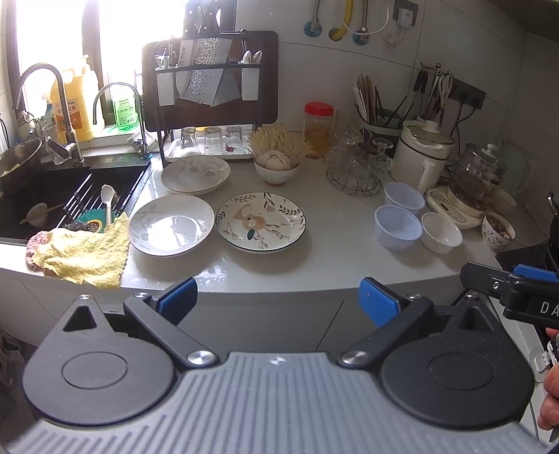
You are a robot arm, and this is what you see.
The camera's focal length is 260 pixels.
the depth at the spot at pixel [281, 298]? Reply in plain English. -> Depth: 445 millimetres.
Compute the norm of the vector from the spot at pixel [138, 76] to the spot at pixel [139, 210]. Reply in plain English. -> About 473 millimetres, straight-line.
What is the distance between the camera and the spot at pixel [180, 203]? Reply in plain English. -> The depth is 552 millimetres.
